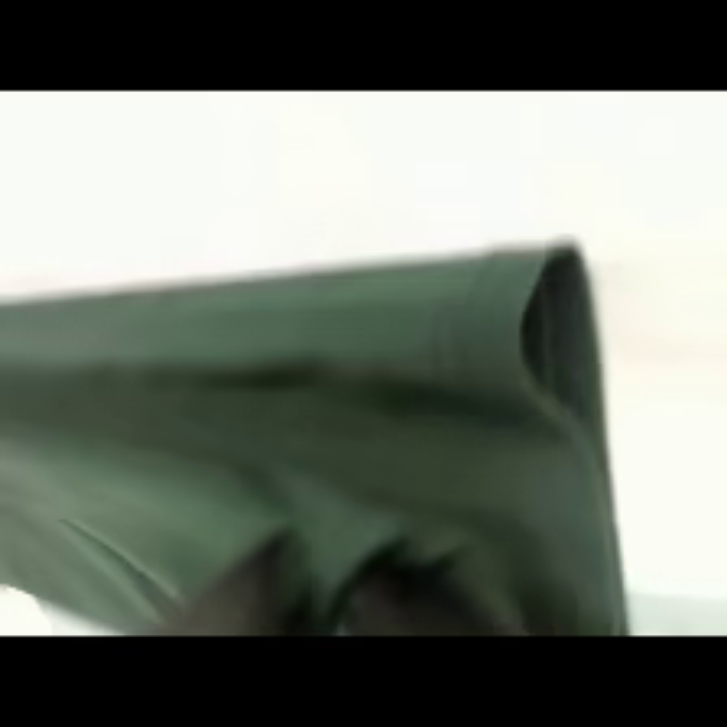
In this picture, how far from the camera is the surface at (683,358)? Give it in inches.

Approximately 7.1 inches.

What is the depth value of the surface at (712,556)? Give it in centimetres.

Approximately 18.9 centimetres.

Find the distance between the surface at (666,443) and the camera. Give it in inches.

Approximately 7.3 inches.

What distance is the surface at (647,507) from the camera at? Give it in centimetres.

Approximately 19.4 centimetres.

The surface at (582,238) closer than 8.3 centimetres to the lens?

No.

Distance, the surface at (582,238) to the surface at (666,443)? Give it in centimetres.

Approximately 5.5 centimetres.

